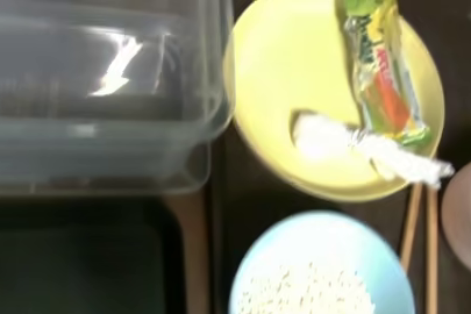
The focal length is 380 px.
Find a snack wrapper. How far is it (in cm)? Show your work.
Pixel: (382, 80)
Edges: (351, 77), (405, 64)
Size in pixels = sqrt((405 - 351)**2 + (77 - 64)**2) = 56 px
Real size ~ 4.4 cm
Distance from the camera = focal length * real size / size in pixels = 380 * 4.4 / 56 = 29.9 cm
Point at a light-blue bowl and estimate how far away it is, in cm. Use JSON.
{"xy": [325, 232], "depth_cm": 25.8}
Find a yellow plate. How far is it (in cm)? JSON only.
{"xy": [288, 42], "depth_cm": 31.0}
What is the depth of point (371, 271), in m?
0.263
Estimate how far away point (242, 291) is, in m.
0.255
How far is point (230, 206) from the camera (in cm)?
27.5
